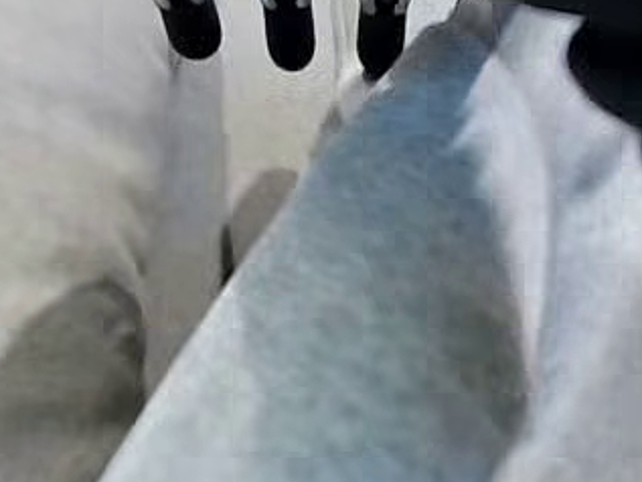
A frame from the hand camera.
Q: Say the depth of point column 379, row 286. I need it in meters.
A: 0.111 meters
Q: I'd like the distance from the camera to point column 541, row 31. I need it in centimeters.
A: 13.3 centimeters
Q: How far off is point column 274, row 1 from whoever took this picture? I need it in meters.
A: 0.168 meters
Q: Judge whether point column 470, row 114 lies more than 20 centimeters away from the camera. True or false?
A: False
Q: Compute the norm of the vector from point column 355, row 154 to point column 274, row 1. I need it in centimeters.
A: 7.2 centimeters
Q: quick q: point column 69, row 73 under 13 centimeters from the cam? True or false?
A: False
